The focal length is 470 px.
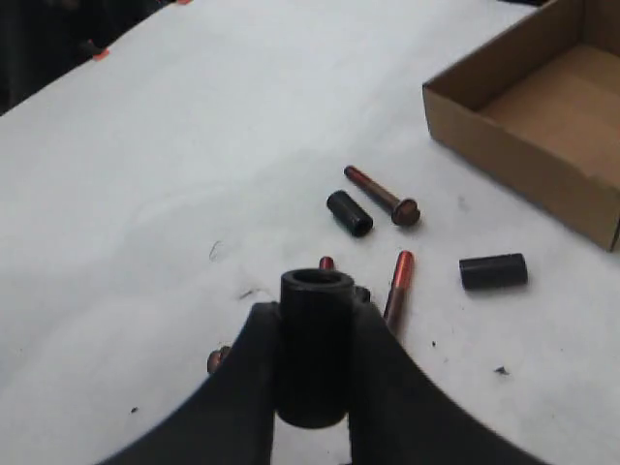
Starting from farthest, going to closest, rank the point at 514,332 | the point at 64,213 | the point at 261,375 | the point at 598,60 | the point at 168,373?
the point at 64,213, the point at 598,60, the point at 168,373, the point at 514,332, the point at 261,375

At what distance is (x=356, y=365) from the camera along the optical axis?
91 mm

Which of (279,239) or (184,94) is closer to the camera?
(279,239)

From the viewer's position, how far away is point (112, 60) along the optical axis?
58.0 centimetres

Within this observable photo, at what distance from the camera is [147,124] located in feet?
1.554

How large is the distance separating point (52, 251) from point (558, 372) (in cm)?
37.2

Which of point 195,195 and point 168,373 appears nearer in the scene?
point 168,373

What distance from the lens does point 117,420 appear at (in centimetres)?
28.3

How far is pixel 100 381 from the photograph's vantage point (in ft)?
0.996

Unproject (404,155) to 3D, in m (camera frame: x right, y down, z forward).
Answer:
(0.068, -0.043, 0.360)

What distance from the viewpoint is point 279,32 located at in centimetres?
52.3

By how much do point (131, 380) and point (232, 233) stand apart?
0.384ft

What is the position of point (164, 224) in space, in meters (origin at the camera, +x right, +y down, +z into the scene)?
(-0.120, 0.010, 0.378)

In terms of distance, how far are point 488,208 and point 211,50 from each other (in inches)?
14.47

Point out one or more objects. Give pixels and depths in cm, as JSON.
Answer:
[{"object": "upright black sleeve", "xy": [315, 343], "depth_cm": 10.3}]

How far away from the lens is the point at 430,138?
0.365 metres

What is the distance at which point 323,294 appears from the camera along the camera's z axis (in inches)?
4.04

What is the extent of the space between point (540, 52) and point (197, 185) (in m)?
0.290
